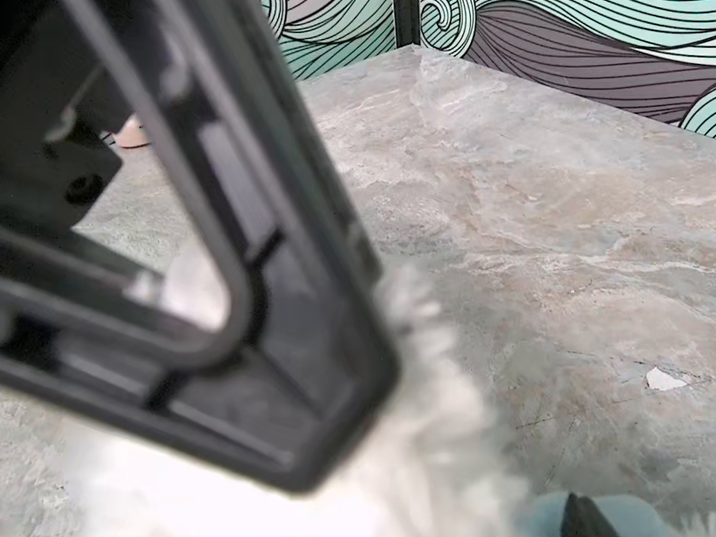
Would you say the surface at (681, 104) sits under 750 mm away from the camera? yes
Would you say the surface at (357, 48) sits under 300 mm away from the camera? no
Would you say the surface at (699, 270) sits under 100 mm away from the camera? no
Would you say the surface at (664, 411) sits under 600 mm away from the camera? yes
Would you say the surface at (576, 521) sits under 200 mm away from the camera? yes
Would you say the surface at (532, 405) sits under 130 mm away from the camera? no
